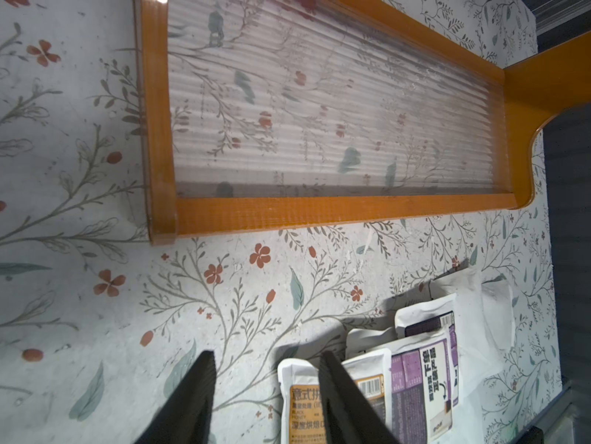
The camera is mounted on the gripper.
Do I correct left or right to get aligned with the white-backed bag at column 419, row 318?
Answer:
right
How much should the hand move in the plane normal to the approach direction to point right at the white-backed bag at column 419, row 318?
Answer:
right by 0.15 meters, down by 0.10 meters
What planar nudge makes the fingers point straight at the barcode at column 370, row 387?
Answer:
right by 0.08 meters, down by 0.10 meters
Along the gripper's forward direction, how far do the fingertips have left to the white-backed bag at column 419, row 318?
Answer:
0.12 meters
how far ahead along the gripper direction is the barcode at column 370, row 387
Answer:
0.05 meters
